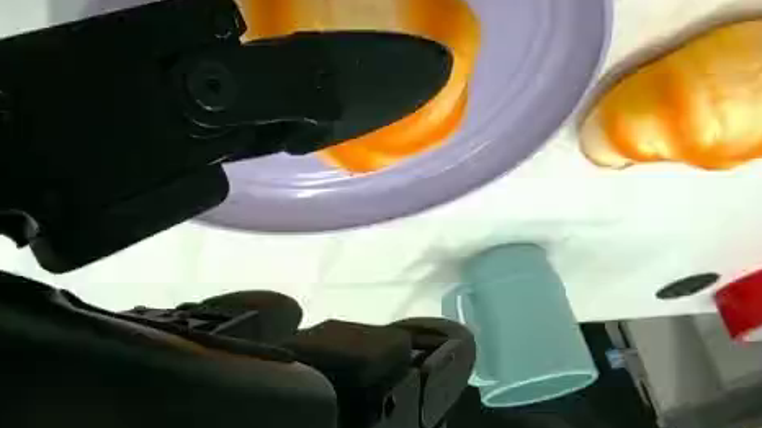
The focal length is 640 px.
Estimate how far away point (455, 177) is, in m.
0.310
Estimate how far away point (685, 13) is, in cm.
26.2
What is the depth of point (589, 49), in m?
0.239
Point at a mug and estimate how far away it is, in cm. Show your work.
Pixel: (510, 299)
Edges: (484, 253), (543, 399)
Size in the image = sqrt((543 - 484)**2 + (399 - 253)**2) = 157 px
Actual size ~ 11.3 cm
Depth = focal length * actual size / size in the image = 640 * 11.3 / 157 = 46.1 cm
